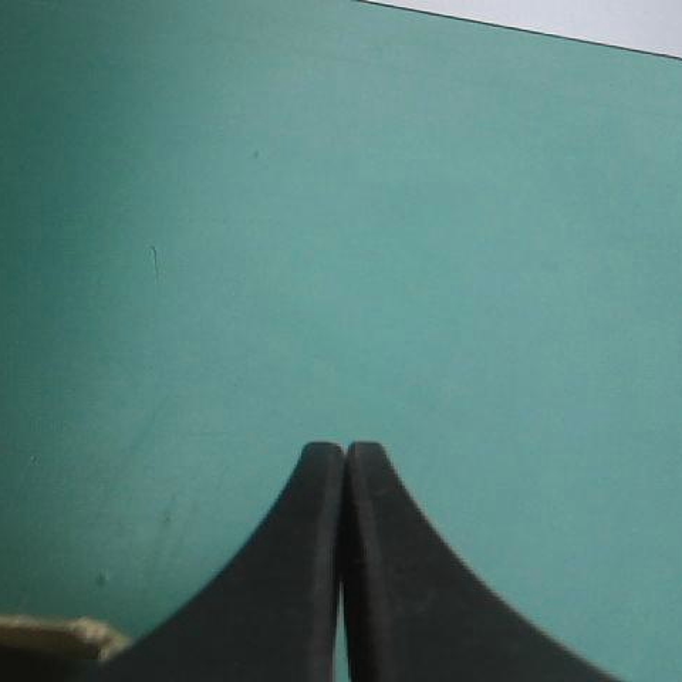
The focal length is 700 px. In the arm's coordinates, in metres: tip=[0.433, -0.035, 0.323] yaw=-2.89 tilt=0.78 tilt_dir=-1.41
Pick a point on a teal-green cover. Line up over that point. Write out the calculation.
Teal-green cover: at (199, 237)
Going straight down, the gripper lands at: (285, 572)
Gap right in the picture ≈ -0.059 m
Gap up in the picture ≈ 0.180 m
Picture right, in the arm's axes = (cos(yaw), sin(yaw)) = (cos(-2.89), sin(-2.89)) = (-0.969, -0.249)
Picture up, in the arm's axes = (-sin(yaw), cos(yaw)) = (0.249, -0.969)
Move = gap right · picture right + gap up · picture up = -0.059 · (-0.969, -0.249) + 0.180 · (0.249, -0.969) = (0.102, -0.160) m
Goal = tip + move = (0.433, -0.035) + (0.102, -0.160) = (0.535, -0.195) m
Distance to move = √(0.102² + (-0.160)²) = 0.190 m
Lined up to begin with (within 0.02 m)? 0.190 ≥ 0.02, so no
